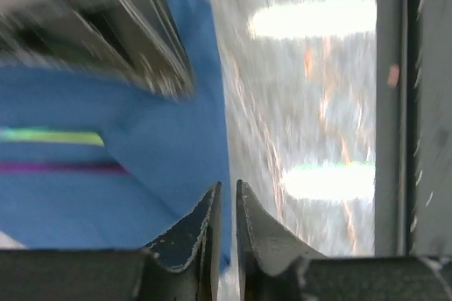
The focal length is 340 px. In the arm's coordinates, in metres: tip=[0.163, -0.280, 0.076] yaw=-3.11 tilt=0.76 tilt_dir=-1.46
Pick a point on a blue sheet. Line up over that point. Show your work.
Blue sheet: at (169, 143)
Spot straight below the gripper: (237, 165)
Offset right in the image: about -0.042 m
Offset up in the image: about 0.014 m
Image right, in the arm's axes = (cos(yaw), sin(yaw)) = (cos(-3.11), sin(-3.11)) = (-1.000, -0.032)
Image up, in the arm's axes = (-sin(yaw), cos(yaw)) = (0.032, -1.000)
Move = offset right * image right + offset up * image up = -0.042 * (-1.000, -0.032) + 0.014 * (0.032, -1.000) = (0.042, -0.013) m
Target = tip + move = (0.163, -0.280) + (0.042, -0.013) = (0.205, -0.293) m
Length of the move = sqrt(0.042^2 + (-0.013)^2) = 0.044 m
Already lined up (within 0.02 m)? 0.044 >= 0.02, so no
